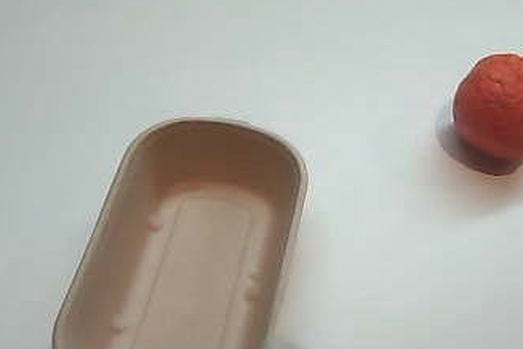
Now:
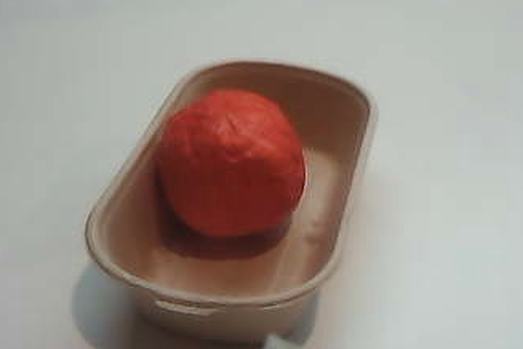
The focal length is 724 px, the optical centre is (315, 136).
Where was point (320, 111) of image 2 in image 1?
[256, 161]
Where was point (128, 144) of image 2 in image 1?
[81, 192]
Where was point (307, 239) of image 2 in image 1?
[246, 295]
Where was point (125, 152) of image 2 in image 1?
[78, 201]
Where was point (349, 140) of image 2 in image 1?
[284, 191]
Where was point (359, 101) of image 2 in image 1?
[292, 163]
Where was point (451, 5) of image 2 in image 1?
out of view
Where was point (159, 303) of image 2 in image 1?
out of view
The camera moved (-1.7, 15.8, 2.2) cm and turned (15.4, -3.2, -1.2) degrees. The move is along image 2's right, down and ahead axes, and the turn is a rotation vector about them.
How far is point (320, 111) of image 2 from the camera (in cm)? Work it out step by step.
In image 1: (256, 161)
Lens distortion: small
Corrected for the turn = (256, 161) rotated by (-15.4, 3.2, 1.2) degrees = (292, 361)
Parallax in y = 361 - 111 = 250 px
Pixels from centre = 361 - 136 = 225 px
Depth = (focal length · move down - pixels from centre · move ahead) / parallax = (724 · 15.8 - 225 · 2.2) / 250 = (11439.2 - 495) / 250 = 10944.2 / 250 = 43.8 cm
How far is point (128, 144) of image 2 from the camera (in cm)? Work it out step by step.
In image 1: (81, 192)
Lens distortion: small
Corrected for the turn = (81, 192) rotated by (-15.4, 3.2, 1.2) degrees = (110, 389)
Parallax in y = 389 - 144 = 245 px
Pixels from centre = 389 - 136 = 253 px
Depth = (focal length · move down - pixels from centre · move ahead) / parallax = (724 · 15.8 - 253 · 2.2) / 245 = (11439.2 - 556.6) / 245 = 10882.6 / 245 = 44.4 cm
